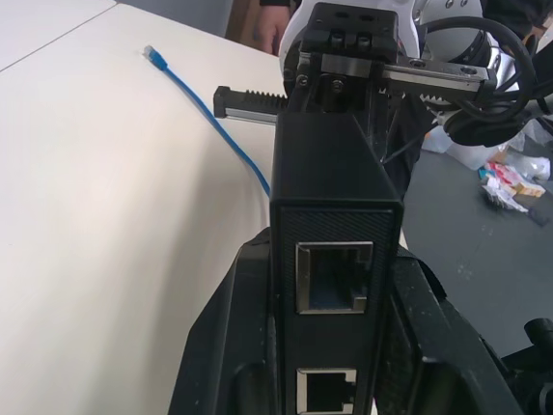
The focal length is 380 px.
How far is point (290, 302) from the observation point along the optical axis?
0.066m

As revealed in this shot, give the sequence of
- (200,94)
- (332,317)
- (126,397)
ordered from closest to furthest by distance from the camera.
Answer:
(332,317), (126,397), (200,94)

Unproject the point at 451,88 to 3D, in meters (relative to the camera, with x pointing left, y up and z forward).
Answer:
(-0.066, 0.045, 0.143)

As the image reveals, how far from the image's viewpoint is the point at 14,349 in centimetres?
18.4

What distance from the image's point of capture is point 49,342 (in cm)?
19.1

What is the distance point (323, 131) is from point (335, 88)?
7.0cm

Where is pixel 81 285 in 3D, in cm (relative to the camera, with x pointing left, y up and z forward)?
(11.2, -4.5, 22.0)

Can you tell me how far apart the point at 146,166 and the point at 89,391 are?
0.187 metres

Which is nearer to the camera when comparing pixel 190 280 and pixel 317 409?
pixel 317 409

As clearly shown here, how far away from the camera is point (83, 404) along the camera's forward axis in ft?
0.580

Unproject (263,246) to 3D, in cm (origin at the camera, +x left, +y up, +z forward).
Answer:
(0.3, -0.8, 8.1)

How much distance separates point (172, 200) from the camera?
0.982 feet

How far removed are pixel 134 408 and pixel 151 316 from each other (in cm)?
5.2

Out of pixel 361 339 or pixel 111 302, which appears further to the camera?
pixel 111 302

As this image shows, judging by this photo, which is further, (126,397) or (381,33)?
(126,397)

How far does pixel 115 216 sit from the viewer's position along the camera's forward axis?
0.267 m

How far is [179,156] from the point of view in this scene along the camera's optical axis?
346mm

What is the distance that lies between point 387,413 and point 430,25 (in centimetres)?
22.6

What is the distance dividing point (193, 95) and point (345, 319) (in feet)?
1.350

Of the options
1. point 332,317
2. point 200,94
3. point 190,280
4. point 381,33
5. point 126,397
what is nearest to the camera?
point 332,317

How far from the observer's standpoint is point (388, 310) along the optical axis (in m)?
0.067

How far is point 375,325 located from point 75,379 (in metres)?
0.174

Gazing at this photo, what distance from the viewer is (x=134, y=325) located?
21.4cm
